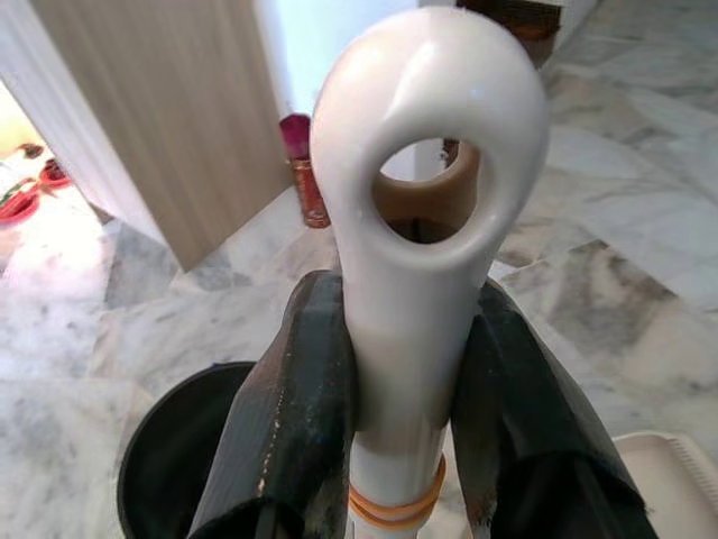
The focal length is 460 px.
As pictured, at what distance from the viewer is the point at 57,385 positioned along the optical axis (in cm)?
96.1

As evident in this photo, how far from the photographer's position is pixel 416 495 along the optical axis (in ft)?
0.327

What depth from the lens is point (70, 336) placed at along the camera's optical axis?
3.410ft

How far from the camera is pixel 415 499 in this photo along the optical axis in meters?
0.101

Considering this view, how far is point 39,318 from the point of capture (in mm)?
1078

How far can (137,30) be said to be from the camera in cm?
84.1

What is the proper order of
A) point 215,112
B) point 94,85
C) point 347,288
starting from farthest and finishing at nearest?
point 215,112 → point 94,85 → point 347,288

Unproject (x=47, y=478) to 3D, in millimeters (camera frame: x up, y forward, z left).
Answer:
(-397, 847, 596)

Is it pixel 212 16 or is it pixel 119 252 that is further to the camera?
pixel 119 252

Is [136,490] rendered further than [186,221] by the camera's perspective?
No

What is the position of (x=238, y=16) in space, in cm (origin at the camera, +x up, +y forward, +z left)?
(55.0, 98.4, 27.5)

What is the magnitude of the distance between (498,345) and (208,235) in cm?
116.5

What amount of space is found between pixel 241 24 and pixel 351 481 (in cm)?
110.8

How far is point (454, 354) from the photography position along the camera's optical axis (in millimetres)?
72

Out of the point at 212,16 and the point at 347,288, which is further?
the point at 212,16

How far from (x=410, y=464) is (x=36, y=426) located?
109.6 cm

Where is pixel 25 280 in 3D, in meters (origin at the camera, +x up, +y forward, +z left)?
(-0.032, 1.163, 0.878)

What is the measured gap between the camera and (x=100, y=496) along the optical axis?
2.699 ft

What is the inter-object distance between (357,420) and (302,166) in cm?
104.6

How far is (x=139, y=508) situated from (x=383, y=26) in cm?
66.6

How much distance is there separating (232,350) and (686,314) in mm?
984

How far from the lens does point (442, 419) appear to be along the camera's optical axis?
8.5cm

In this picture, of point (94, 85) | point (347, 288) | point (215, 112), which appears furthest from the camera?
point (215, 112)
